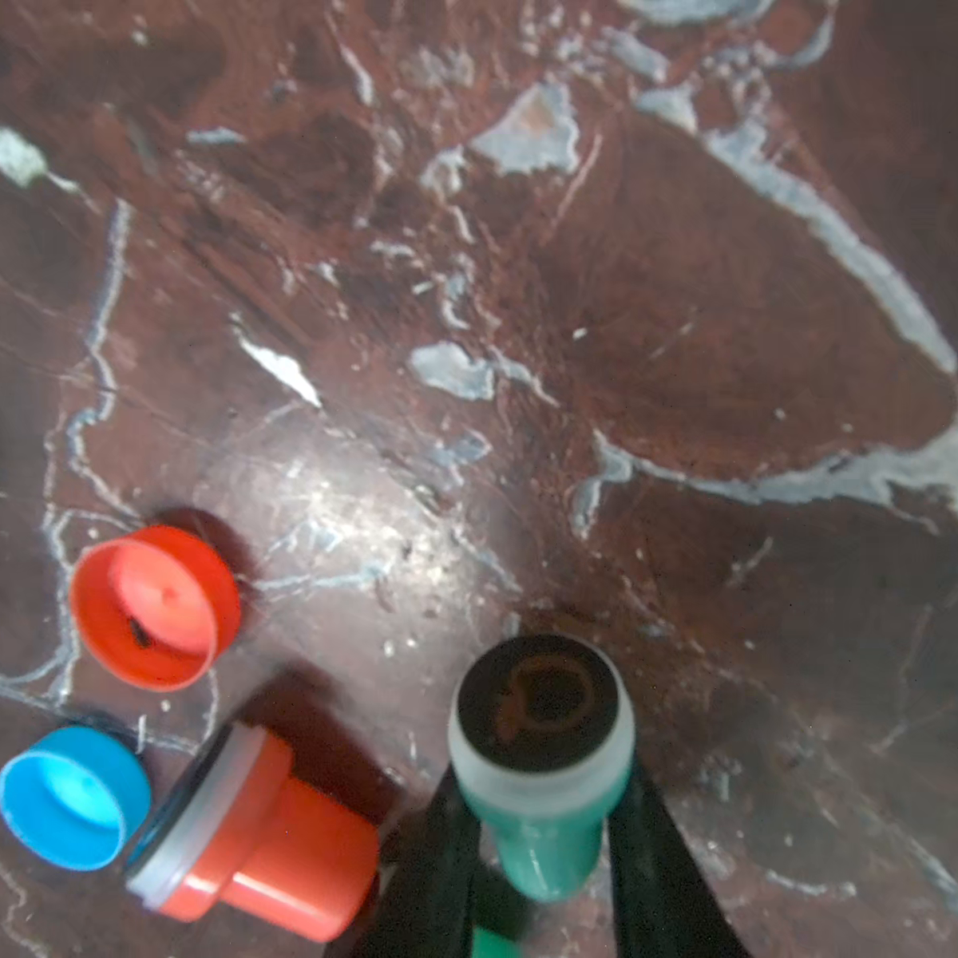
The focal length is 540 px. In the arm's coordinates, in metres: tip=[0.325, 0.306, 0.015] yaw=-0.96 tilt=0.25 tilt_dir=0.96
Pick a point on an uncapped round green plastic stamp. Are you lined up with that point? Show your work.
Uncapped round green plastic stamp: at (541, 772)
Going straight down, the gripper lands at: (544, 778)
Gap right in the image ≈ 0.002 m
Gap up in the image ≈ 0.020 m
Image right, in the arm's axes = (cos(yaw), sin(yaw)) = (cos(-0.96), sin(-0.96)) = (0.574, -0.819)
Image up, in the arm's axes = (-sin(yaw), cos(yaw)) = (0.819, 0.574)
Move = gap right · image right + gap up · image up = 0.002 · (0.574, -0.819) + 0.020 · (0.819, 0.574) = (0.018, 0.010) m
Goal = tip + move = (0.325, 0.306) + (0.018, 0.010) = (0.343, 0.316) m
Distance to move = √(0.018² + 0.010²) = 0.021 m
Lined up (within 0.02 m)? 0.021 ≥ 0.02, so no
